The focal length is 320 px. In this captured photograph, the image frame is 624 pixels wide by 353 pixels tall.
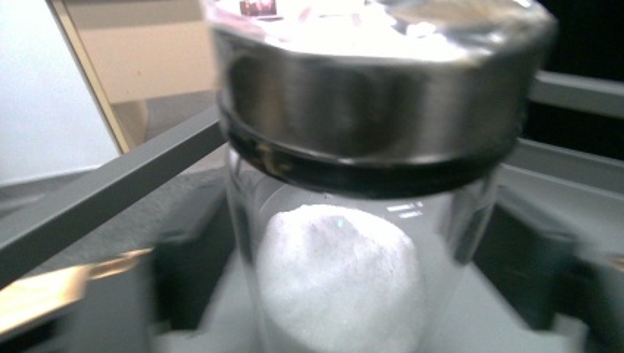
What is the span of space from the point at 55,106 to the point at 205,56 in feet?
1.71

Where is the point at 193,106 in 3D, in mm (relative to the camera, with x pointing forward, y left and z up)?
(1675, 624, 371)

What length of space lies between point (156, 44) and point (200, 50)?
134 millimetres

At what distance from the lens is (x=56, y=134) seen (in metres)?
1.10

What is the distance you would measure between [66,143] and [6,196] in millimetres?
316

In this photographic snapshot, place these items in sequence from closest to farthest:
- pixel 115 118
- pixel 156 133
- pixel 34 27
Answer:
pixel 34 27
pixel 115 118
pixel 156 133

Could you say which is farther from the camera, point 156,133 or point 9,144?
point 156,133

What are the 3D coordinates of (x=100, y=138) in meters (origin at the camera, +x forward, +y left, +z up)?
(1.158, 0.772, 0.139)

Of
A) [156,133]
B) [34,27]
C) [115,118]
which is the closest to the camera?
[34,27]

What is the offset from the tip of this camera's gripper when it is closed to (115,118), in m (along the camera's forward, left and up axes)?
(1.028, 0.717, 0.219)

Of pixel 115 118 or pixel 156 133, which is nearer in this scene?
pixel 115 118

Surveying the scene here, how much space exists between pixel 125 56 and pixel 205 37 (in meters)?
0.26

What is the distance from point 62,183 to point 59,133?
216 mm

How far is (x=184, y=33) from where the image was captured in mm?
1021

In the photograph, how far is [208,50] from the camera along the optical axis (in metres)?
1.08

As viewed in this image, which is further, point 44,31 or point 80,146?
point 80,146

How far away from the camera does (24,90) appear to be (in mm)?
994

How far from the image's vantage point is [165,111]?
5.356ft

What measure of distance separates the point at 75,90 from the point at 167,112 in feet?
1.91

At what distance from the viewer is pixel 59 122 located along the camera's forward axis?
3.557 ft

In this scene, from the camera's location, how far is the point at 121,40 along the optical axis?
0.98 meters

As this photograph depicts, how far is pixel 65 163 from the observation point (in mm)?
1176

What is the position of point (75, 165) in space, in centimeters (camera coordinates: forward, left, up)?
(118.9, 88.7, 4.4)

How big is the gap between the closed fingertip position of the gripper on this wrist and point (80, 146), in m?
1.35

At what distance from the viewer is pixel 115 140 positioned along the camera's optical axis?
1178mm
